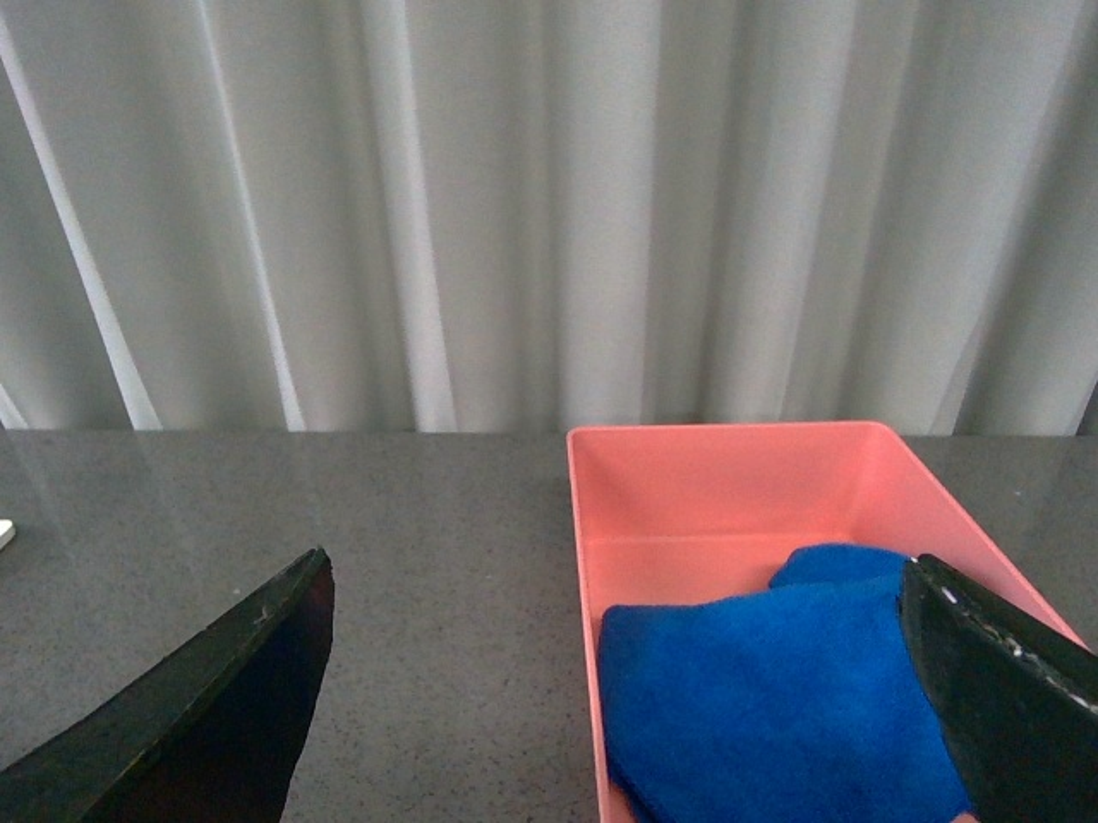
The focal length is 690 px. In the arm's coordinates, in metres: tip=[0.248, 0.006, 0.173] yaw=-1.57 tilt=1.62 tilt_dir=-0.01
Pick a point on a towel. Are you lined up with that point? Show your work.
Towel: at (772, 703)
Where the gripper would land if lowered straight down: below the image
Offset right in the image: about 0.103 m
Offset up in the image: about 0.170 m
Image right, in the arm's axes = (cos(yaw), sin(yaw)) = (cos(-1.57), sin(-1.57)) = (0.001, -1.000)
Image up, in the arm's axes = (-sin(yaw), cos(yaw)) = (1.000, 0.001)
Move = offset right * image right + offset up * image up = 0.103 * (0.001, -1.000) + 0.170 * (1.000, 0.001) = (0.170, -0.103) m
Target = tip + move = (0.248, 0.006) + (0.170, -0.103) = (0.418, -0.097) m
Length of the move = sqrt(0.170^2 + (-0.103)^2) = 0.199 m
Lined up (within 0.02 m)? 0.199 >= 0.02, so no
